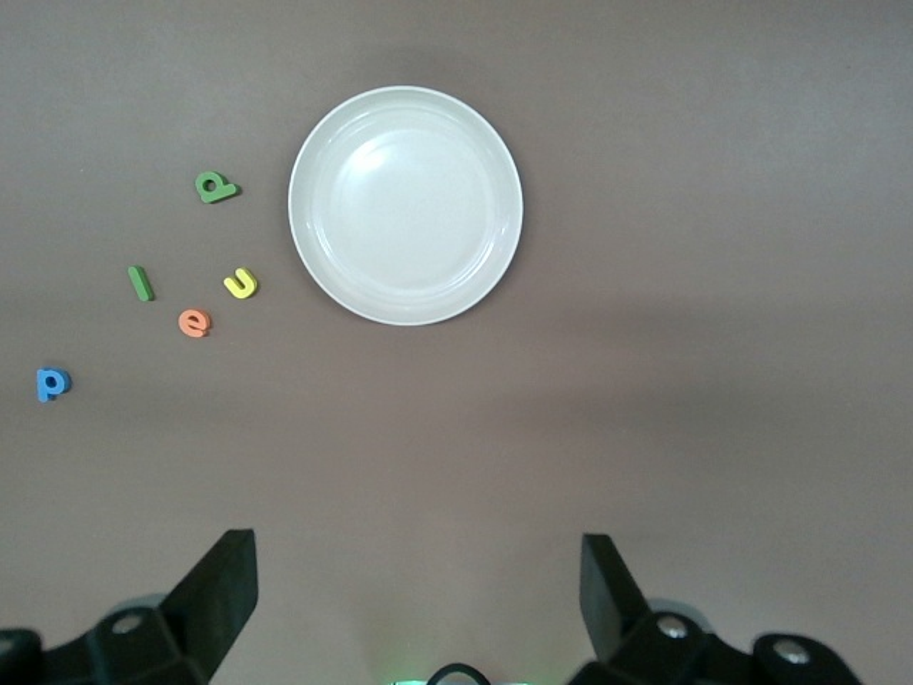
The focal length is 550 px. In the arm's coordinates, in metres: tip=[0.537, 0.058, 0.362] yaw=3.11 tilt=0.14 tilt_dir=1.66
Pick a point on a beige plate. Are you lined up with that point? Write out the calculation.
Beige plate: at (404, 206)
Spot straight below the gripper: (437, 314)
Gap right in the picture ~ -0.028 m
Gap up in the picture ~ 0.095 m
Picture right, in the arm's axes = (cos(yaw), sin(yaw)) = (cos(3.11), sin(3.11)) = (-1.000, 0.032)
Picture up, in the arm's axes = (-sin(yaw), cos(yaw)) = (-0.032, -1.000)
Move = gap right * picture right + gap up * picture up = -0.028 * (-1.000, 0.032) + 0.095 * (-0.032, -1.000) = (0.025, -0.096) m
Target = tip + move = (0.537, 0.058) + (0.025, -0.096) = (0.562, -0.038) m
Distance to move = sqrt(0.025**2 + (-0.096)**2) = 0.099 m
Lined up (within 0.02 m)? 0.099 >= 0.02, so no
